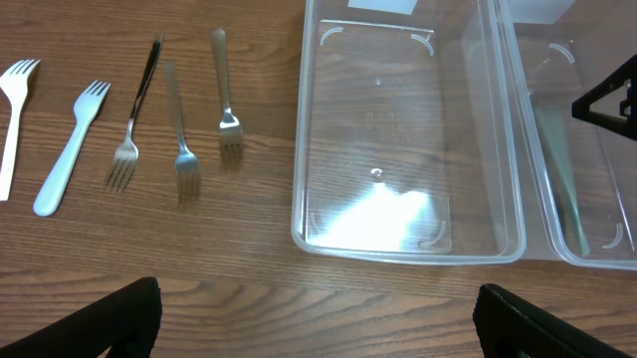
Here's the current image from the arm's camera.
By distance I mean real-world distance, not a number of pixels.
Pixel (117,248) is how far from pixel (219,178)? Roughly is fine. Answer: approximately 12 centimetres
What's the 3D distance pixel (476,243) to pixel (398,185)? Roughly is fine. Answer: approximately 10 centimetres
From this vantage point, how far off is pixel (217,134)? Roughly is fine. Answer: approximately 36 centimetres
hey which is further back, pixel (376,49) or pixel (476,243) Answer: pixel (376,49)
